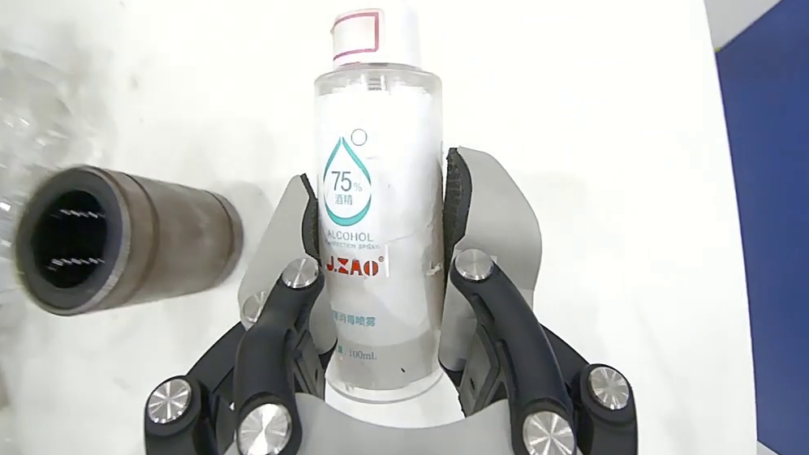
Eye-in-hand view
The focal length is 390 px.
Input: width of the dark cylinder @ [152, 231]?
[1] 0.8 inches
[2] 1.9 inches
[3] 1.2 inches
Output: 2
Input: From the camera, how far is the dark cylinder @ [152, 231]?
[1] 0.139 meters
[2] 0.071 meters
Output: 1
